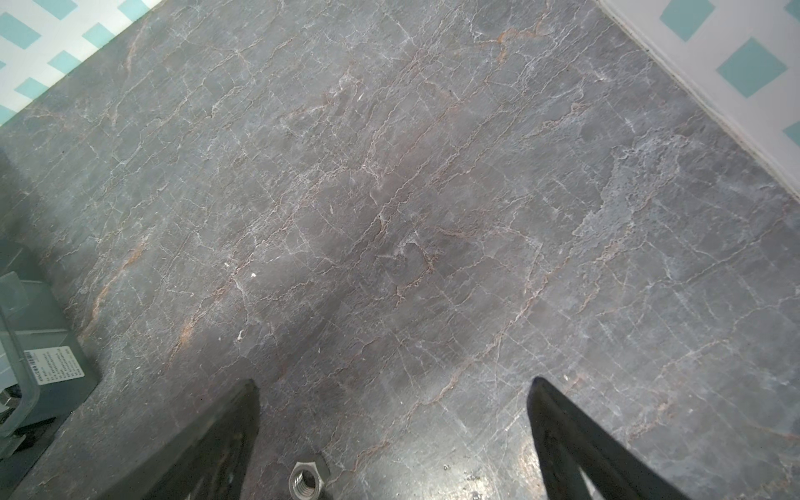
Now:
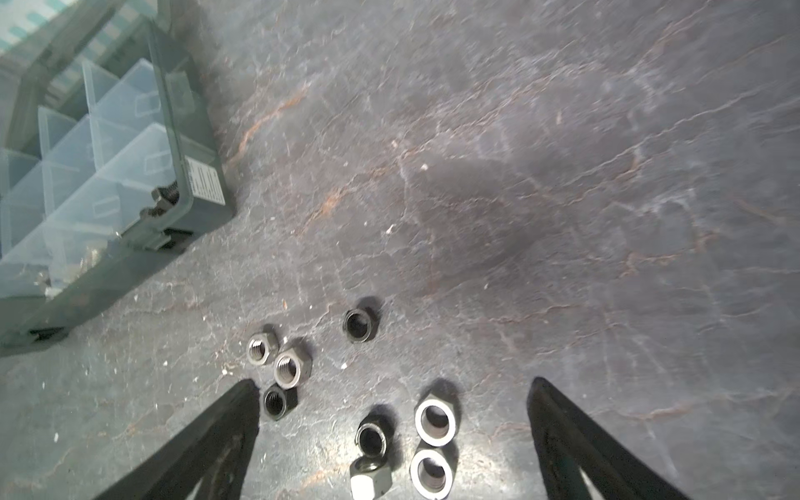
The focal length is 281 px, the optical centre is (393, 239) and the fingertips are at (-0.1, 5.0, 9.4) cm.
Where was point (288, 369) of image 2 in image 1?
out of view
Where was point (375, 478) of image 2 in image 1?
out of view
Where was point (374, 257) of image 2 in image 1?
[233, 364]
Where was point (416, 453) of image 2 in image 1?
out of view
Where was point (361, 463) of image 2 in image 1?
out of view
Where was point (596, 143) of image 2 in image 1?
[357, 219]
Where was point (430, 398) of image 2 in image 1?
[297, 466]
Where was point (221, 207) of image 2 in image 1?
[81, 380]
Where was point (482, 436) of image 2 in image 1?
[348, 473]
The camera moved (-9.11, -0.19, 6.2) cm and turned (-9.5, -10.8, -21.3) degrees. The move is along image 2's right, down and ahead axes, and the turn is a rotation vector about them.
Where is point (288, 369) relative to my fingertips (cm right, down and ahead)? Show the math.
Match in image 1: out of view, so can't triangulate
Estimated depth ~ 20.6 cm
Right of the camera ~ -7.7 cm
Down from the camera ~ 9.0 cm
Offset = (right, down, depth) - fingertips = (-7.7, 9.0, 20.6) - (-0.1, 5.0, 9.4) = (-7.6, 4.0, 11.2) cm
Between the fingers? no
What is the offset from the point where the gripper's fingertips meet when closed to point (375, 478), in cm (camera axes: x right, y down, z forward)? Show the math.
Match in image 1: out of view, so can't triangulate
Estimated depth ~ 15.7 cm
Right of the camera ~ -1.0 cm
Down from the camera ~ 12.6 cm
Offset = (right, down, depth) - fingertips = (-1.0, 12.6, 15.7) - (-0.1, 5.0, 9.4) = (-0.9, 7.6, 6.3) cm
Between the fingers? no
